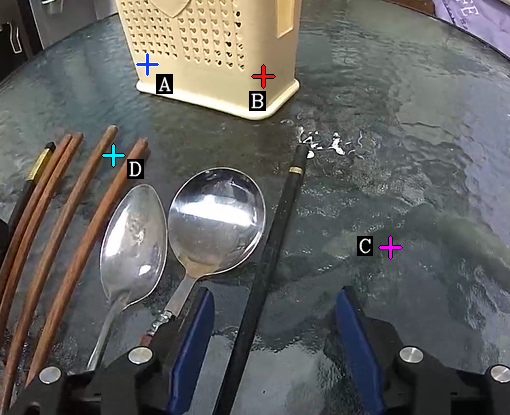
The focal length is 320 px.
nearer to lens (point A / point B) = Point B
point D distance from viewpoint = 0.200 metres
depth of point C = 0.144 metres
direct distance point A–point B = 0.104 metres
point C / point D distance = 0.179 metres
